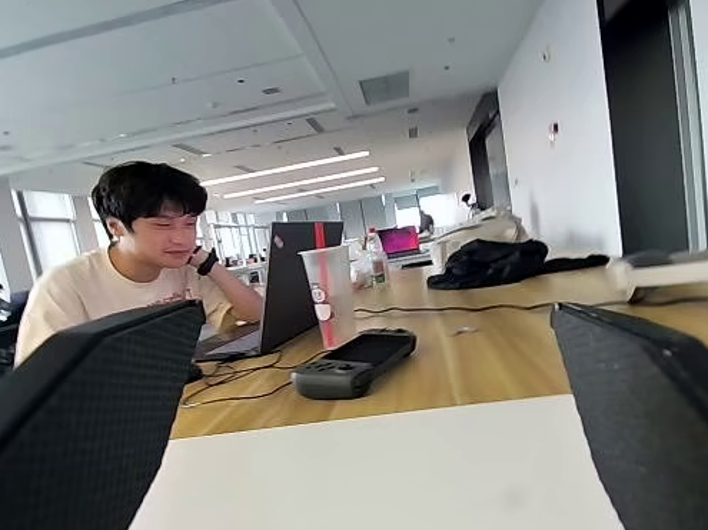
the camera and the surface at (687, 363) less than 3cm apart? No
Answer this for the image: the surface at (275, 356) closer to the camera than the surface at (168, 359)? No
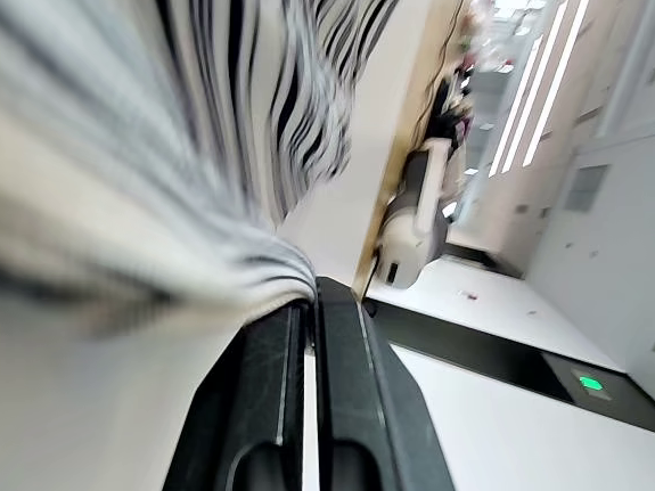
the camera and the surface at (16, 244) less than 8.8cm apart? Yes
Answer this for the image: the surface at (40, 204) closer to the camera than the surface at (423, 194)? Yes
